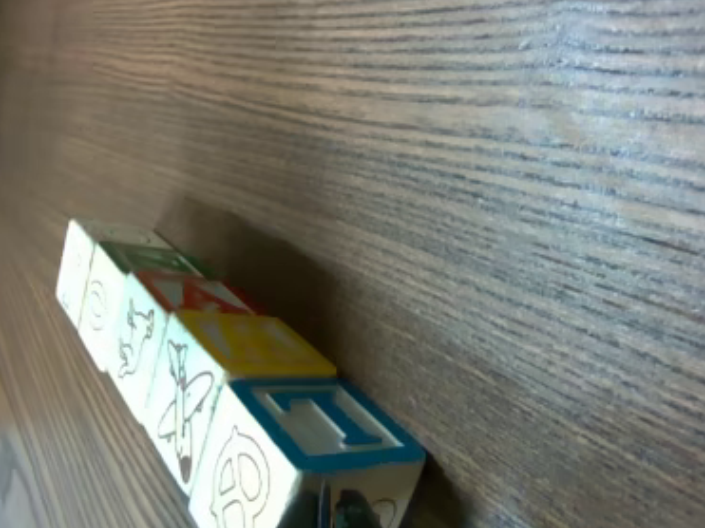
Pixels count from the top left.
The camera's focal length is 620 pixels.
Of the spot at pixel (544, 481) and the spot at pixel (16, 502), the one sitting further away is the spot at pixel (16, 502).
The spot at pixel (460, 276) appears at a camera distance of 4 in.
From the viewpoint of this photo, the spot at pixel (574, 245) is 4 in away.
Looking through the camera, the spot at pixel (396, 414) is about 5 in away.
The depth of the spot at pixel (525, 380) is 4 in.
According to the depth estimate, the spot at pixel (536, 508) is 4 in from the camera.
